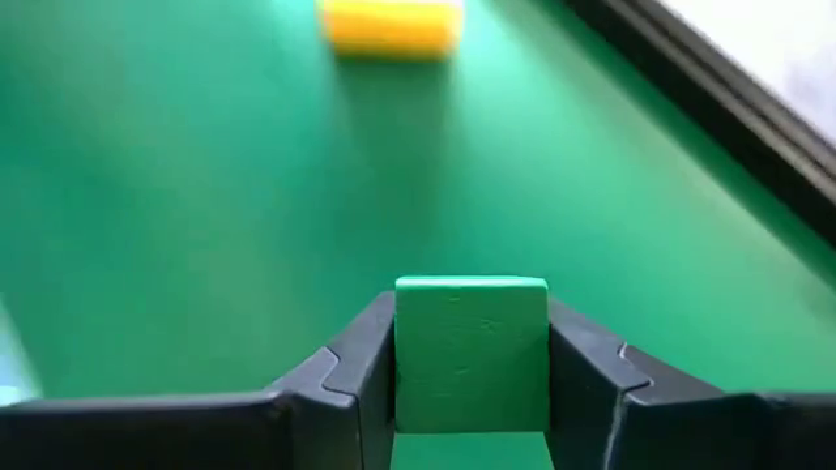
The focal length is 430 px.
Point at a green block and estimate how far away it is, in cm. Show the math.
Pixel: (472, 320)
Endpoints: (470, 277), (472, 431)
Apparent size = √((472 − 470)² + (431 − 277)²) = 154 px
Real size ≈ 3.0 cm
Depth = focal length × real size / apparent size = 430 × 3.0 / 154 = 8.4 cm
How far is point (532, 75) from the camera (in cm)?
22.8
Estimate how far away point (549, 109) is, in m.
0.220
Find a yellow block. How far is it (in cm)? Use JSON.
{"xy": [389, 28], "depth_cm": 20.1}
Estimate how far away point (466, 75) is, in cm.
22.3
